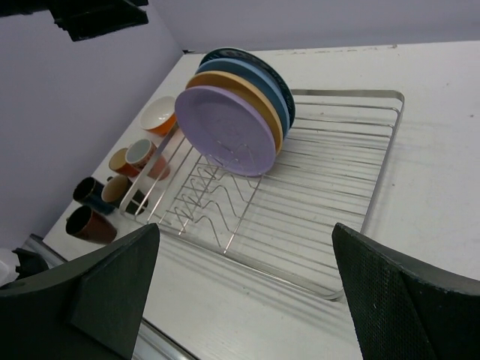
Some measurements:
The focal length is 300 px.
is the blue plate near (238, 67) too far away for the fingertips if they can only reach 200 millimeters? Return a boolean.
Answer:
true
Which way in the image, up or down, should the robot move the lavender plate near (219, 123) to put it at the blue plate near (238, 67)?
Answer:
up
Is the dish rack near (268, 223) to the left or right of the gripper in the image?
Answer:
right
To reach the dish rack near (268, 223), which vertical direction in the picture must the blue plate near (238, 67) travel?
Answer:
down
gripper needs to line up with the lavender plate near (219, 123) — move left or right?
Answer:
left
Vertically in the image, from the dish rack near (268, 223) to the yellow plate near (229, 82): up or down?
Answer:
up
Keeping the gripper still, would the yellow plate near (229, 82) need to go left to be in line with it? Return a boolean.
Answer:
false
Would moving the gripper ahead by 700 millimeters carry its fingertips past the lavender plate near (219, 123)? Return a boolean.
Answer:
true
